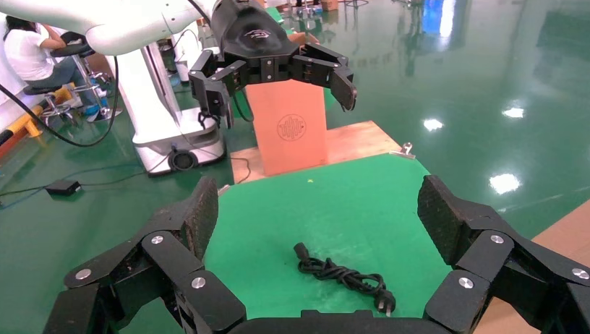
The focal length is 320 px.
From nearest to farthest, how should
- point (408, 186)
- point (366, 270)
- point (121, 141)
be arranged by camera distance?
1. point (366, 270)
2. point (408, 186)
3. point (121, 141)

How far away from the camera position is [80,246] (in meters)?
1.561

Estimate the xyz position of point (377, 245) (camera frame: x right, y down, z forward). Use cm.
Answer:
(16.6, 15.8, 63.2)

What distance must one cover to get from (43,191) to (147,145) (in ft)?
2.460

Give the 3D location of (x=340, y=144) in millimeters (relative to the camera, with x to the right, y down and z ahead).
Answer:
(233, -117, 1624)

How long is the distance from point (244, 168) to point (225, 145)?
12.99 inches

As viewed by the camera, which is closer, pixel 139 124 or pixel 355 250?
pixel 355 250

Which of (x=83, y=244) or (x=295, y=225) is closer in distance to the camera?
(x=295, y=225)

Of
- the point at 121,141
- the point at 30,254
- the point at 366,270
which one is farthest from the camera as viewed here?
the point at 121,141

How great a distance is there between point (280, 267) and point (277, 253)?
36 mm

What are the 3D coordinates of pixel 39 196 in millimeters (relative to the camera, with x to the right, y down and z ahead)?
(-1537, 177, 1902)

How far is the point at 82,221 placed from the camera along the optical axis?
1702 mm

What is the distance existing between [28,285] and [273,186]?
1346mm

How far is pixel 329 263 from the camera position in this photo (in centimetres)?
57.0

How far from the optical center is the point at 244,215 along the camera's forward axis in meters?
0.726

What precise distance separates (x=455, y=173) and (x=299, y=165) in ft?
2.435

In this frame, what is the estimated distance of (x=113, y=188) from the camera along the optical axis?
1927 mm

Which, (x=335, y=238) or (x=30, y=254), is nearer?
(x=335, y=238)

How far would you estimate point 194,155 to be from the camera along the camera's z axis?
76.55 inches

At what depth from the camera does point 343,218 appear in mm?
699

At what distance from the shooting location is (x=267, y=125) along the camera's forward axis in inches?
59.04

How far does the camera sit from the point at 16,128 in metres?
2.553

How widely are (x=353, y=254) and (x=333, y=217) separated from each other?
110 mm
